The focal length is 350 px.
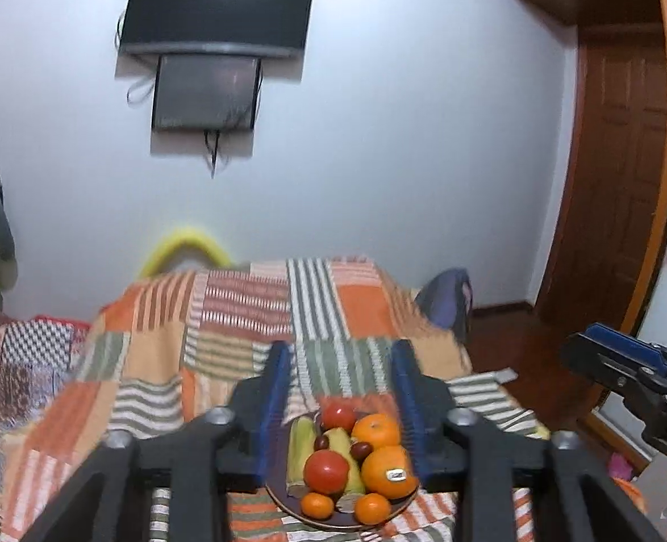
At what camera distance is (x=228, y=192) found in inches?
52.47

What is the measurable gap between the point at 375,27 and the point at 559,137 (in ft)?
4.618

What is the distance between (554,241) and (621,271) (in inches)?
21.56

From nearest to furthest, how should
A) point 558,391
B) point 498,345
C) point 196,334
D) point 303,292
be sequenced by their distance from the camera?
point 196,334 → point 303,292 → point 558,391 → point 498,345

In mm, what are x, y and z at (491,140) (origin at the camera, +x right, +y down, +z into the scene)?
(839, -694, 1630)

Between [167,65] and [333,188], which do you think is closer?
[167,65]

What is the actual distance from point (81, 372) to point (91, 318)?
3.618 ft

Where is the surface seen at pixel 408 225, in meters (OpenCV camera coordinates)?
(0.361, -0.218, 1.658)

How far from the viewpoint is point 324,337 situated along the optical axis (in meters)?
0.649

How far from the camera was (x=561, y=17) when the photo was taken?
1391 mm

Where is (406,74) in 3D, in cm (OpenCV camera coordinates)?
(32.2, -87.7, 136.3)

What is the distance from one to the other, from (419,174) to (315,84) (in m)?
0.641

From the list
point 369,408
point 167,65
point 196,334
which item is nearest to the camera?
point 369,408

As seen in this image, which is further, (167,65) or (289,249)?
(289,249)

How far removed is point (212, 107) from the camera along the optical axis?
1114 mm

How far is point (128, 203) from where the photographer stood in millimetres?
1206

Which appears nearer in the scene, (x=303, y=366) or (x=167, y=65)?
(x=303, y=366)

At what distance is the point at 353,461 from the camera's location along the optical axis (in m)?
0.365

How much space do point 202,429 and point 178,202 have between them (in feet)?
4.512

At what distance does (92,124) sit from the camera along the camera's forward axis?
1.036 m

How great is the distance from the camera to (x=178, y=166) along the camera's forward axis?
1.225 metres

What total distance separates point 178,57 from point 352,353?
1156 mm

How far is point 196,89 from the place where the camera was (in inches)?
42.14
